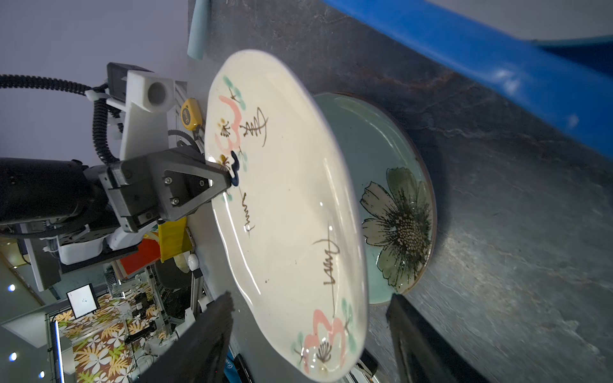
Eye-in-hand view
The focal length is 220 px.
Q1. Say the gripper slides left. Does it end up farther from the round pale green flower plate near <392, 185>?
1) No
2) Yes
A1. 2

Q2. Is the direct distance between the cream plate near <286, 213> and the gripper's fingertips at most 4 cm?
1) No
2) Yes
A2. 1

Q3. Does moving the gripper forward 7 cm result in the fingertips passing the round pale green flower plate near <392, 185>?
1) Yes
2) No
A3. 2

